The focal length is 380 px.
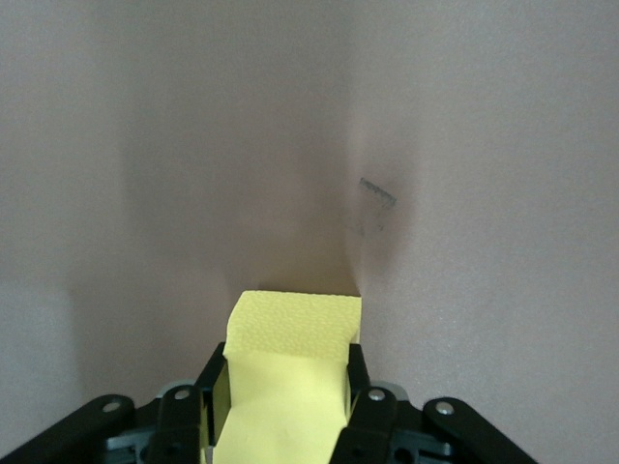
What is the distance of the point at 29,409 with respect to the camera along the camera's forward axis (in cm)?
23.8

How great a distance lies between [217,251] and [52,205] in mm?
97

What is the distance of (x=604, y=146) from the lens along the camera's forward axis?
15.9cm

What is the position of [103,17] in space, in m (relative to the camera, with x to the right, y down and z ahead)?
(-0.101, -0.106, 0.180)

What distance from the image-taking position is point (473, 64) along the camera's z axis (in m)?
0.160

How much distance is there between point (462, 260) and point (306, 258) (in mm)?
76

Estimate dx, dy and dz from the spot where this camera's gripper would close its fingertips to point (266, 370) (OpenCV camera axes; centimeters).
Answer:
(-0.7, -1.2, -2.5)

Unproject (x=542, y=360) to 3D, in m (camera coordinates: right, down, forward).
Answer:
(0.113, 0.061, 0.183)

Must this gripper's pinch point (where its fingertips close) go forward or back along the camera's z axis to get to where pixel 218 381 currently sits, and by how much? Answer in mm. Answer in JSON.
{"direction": "back", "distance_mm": 35}

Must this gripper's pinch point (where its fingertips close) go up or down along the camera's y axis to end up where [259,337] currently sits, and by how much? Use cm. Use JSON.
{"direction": "up", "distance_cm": 2.3}

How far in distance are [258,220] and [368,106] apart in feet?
0.249

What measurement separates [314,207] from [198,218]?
0.201 feet

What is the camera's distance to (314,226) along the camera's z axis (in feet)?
0.610

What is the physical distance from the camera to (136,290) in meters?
0.209

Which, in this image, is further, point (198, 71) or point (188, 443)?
point (198, 71)

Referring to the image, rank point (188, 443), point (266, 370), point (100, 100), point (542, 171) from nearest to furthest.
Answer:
point (188, 443) → point (266, 370) → point (542, 171) → point (100, 100)

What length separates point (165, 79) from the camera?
181 millimetres

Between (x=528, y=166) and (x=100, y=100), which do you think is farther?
(x=100, y=100)

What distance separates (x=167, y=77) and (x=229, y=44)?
0.114 feet

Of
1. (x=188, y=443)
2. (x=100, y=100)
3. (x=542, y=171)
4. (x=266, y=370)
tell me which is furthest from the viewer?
(x=100, y=100)

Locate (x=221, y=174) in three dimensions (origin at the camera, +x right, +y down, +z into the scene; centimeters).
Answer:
(-4.6, -3.1, 18.7)

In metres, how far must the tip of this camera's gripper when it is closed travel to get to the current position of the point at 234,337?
0.035

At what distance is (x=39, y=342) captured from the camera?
226mm

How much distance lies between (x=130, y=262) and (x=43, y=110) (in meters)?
0.091

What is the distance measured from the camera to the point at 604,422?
0.184 metres

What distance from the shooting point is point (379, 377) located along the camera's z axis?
0.198 metres
